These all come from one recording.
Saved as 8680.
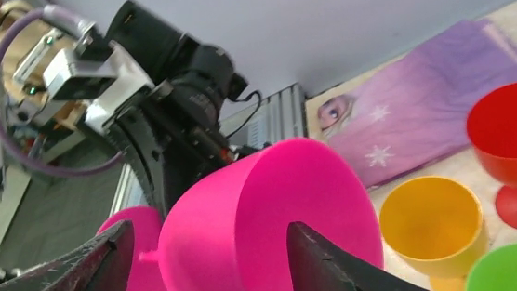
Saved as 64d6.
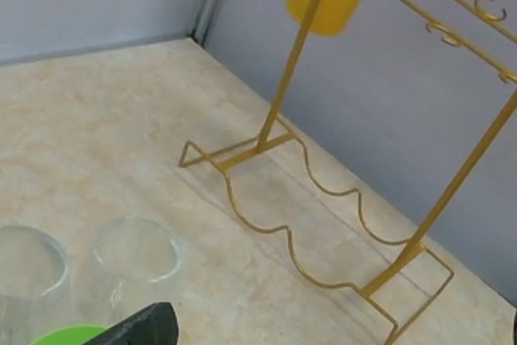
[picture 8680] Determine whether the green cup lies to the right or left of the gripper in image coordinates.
Right
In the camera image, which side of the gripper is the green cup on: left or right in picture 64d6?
Left
